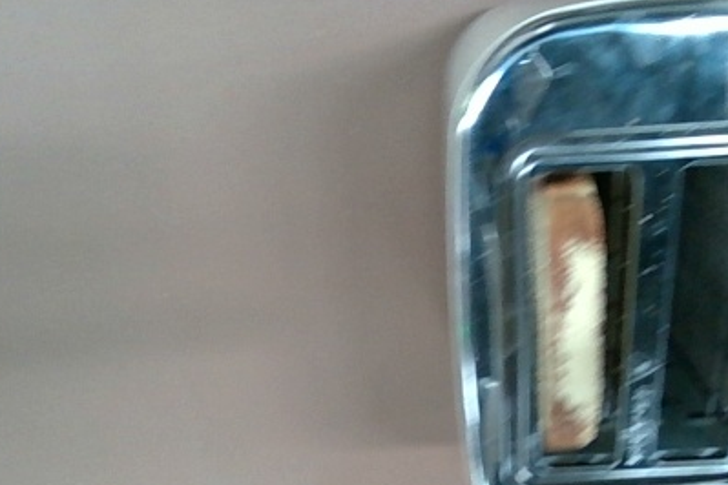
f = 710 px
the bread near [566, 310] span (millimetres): 105
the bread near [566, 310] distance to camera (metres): 0.251
